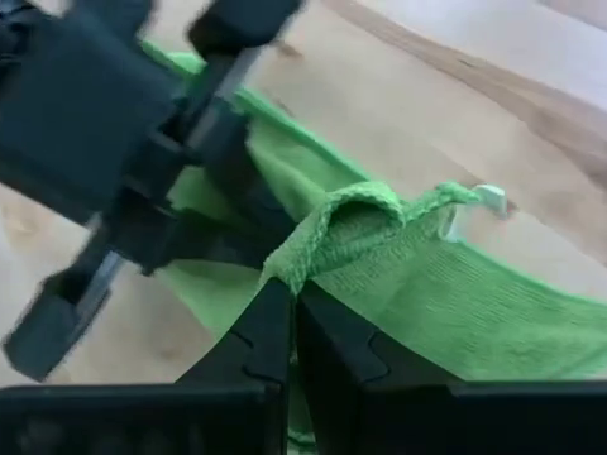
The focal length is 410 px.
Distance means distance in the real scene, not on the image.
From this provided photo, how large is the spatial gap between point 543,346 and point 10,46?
0.693 ft

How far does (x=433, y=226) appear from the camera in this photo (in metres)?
0.18

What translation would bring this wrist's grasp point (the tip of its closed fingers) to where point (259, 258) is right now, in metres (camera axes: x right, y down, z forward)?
(-0.018, -0.006, 0.063)

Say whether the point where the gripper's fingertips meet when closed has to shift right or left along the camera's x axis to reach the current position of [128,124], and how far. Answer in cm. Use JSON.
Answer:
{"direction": "left", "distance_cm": 4.2}

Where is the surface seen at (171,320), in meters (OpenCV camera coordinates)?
(-0.069, 0.048, 0.208)

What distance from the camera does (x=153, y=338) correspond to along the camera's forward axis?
0.682 ft

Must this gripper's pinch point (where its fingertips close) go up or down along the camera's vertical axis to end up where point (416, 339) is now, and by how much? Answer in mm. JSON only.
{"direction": "down", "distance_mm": 25}

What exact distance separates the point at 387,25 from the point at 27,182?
20.5cm

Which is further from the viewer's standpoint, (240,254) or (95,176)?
(240,254)

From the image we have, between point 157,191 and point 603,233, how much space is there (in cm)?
17.4

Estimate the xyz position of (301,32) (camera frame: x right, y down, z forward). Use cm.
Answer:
(-0.2, -11.7, 24.7)

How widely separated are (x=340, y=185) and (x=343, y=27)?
0.10 meters

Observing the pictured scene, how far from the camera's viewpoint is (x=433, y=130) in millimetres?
205

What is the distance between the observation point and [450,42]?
218 millimetres

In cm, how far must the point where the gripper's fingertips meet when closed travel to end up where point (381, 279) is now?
6.7

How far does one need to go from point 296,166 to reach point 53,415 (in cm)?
18.6

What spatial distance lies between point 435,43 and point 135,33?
17.2 centimetres

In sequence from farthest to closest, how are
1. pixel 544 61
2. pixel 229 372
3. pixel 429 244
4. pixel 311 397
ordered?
1. pixel 544 61
2. pixel 429 244
3. pixel 311 397
4. pixel 229 372

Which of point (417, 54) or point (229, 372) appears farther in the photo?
point (417, 54)

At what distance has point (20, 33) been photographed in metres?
0.13

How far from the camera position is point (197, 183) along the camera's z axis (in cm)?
19.0

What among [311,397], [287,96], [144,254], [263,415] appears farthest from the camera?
[287,96]

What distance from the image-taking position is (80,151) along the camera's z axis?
93 mm

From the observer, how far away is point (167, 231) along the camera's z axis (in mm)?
149

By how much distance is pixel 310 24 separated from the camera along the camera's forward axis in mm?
247

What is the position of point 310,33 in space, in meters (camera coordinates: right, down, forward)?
(0.004, -0.115, 0.245)

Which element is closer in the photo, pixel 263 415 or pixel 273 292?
pixel 263 415
